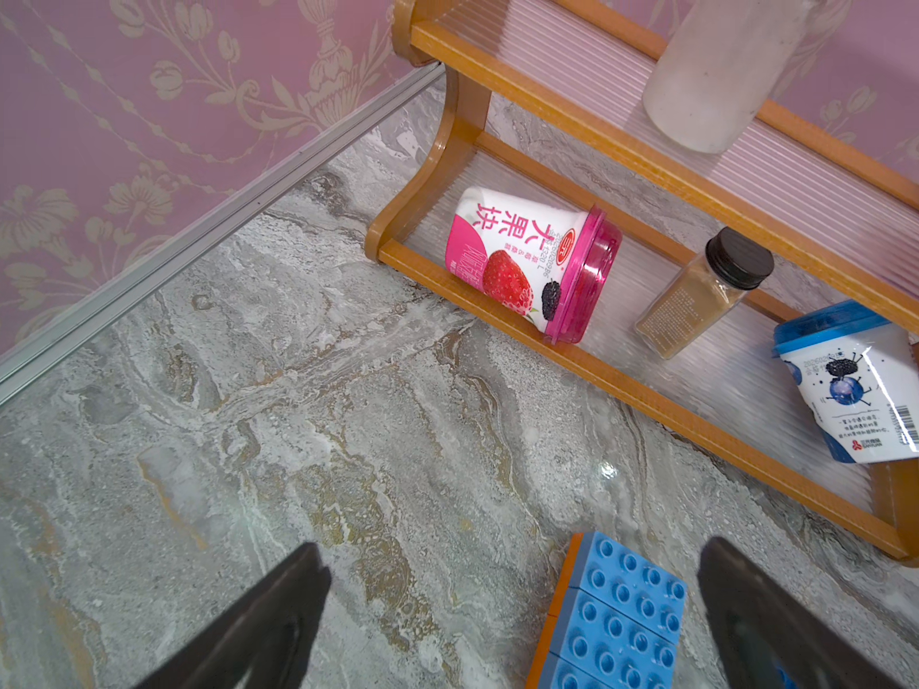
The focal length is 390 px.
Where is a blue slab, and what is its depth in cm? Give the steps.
Pixel: (616, 575)
Edges: (578, 555), (682, 615)
Size in the image = √((682 − 578)² + (615 − 555)²) = 120 px
Physical size ≈ 6.7 cm
Distance = focal length × physical size ÷ size in the image = 390 × 6.7 ÷ 120 = 21.8 cm
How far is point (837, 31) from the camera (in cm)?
37.7
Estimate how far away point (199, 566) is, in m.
0.210
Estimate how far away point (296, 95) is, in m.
0.383
